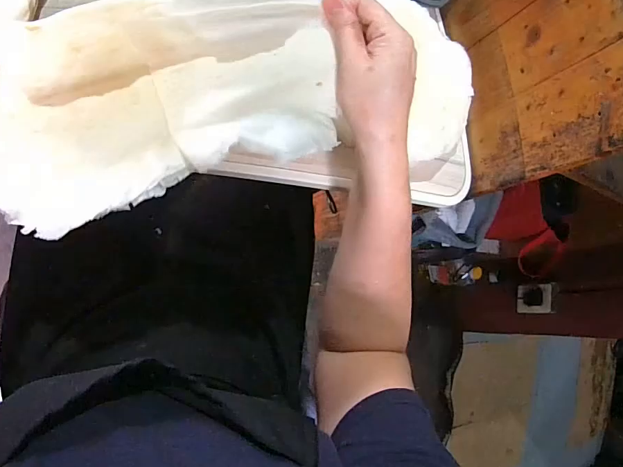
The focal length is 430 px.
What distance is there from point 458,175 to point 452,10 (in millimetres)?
234

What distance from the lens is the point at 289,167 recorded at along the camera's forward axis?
0.375m

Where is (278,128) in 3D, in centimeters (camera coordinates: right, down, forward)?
(-1.9, -6.7, 26.9)

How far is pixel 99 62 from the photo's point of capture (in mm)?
275

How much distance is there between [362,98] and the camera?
11.17 inches

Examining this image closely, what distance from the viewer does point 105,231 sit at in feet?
1.724

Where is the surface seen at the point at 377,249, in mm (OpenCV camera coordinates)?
(53, 13, 336)

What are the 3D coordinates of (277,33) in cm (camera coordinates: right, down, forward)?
(-1.9, -15.2, 30.1)

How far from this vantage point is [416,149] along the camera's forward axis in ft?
1.330

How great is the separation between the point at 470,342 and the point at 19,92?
142.2 cm

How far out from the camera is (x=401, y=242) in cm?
33.8

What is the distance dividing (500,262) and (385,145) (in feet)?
3.166

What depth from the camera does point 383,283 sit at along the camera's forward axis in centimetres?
35.1

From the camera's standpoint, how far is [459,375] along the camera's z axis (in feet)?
4.478

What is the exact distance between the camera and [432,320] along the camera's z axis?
4.413ft

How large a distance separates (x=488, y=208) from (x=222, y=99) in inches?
26.64
